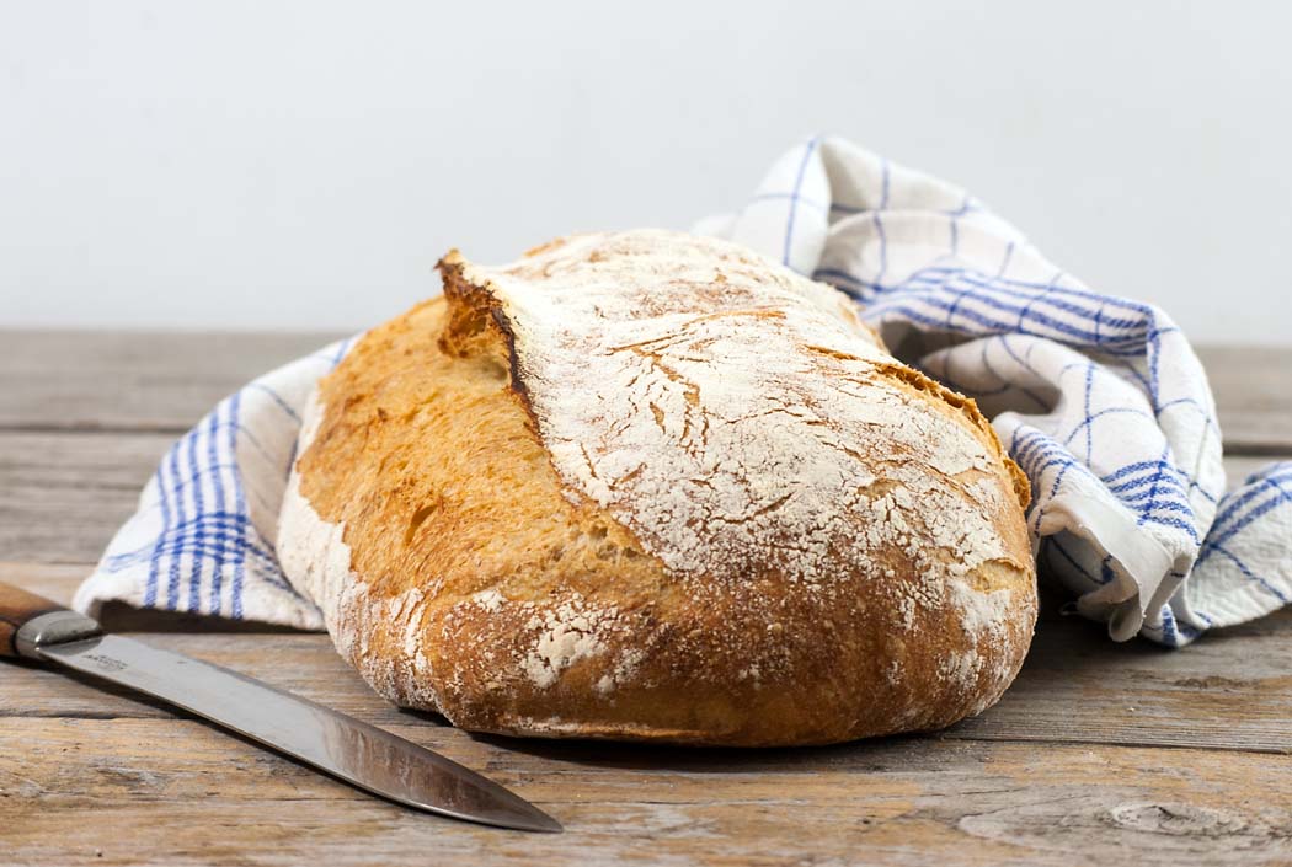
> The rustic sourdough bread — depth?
Around 60.3cm
